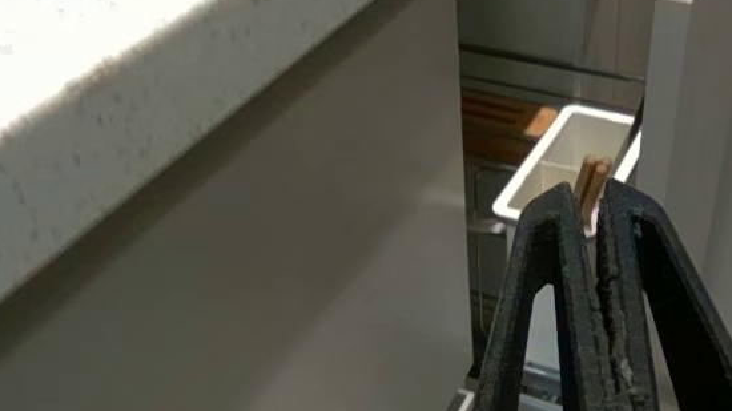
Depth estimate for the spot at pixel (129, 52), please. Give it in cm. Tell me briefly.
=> Measured from the camera, the spot at pixel (129, 52) is 24.8 cm away.
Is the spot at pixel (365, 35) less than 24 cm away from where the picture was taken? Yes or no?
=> No
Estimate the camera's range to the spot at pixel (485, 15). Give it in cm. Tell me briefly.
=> The distance between the lens and the spot at pixel (485, 15) is 79.6 cm.
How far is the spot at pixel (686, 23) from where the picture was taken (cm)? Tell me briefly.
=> The camera is separated from the spot at pixel (686, 23) by 43.3 cm.
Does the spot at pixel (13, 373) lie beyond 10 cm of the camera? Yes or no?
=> Yes
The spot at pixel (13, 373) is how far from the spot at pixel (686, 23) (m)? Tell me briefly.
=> The distance from the spot at pixel (686, 23) to the spot at pixel (13, 373) is 0.344 m.
